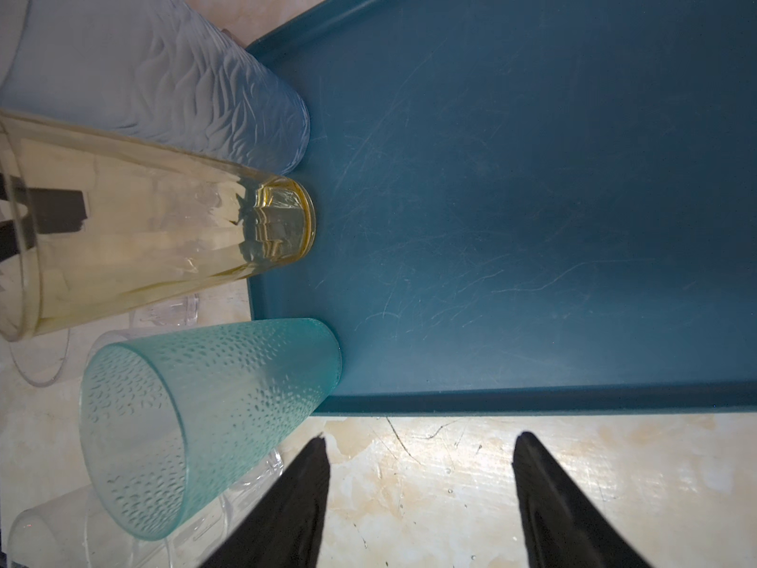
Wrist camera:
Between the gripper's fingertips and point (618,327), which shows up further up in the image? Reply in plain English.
Point (618,327) is further up in the image.
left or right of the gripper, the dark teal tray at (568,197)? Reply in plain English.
Relative to the end effector, the dark teal tray at (568,197) falls on the right.
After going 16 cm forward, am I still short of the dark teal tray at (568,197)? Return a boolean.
False
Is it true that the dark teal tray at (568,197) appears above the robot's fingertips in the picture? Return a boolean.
True.
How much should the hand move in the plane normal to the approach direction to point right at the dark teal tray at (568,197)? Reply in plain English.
To line the gripper up with the dark teal tray at (568,197) in its own frame, it should move 8.2 cm right and 4.3 cm up.
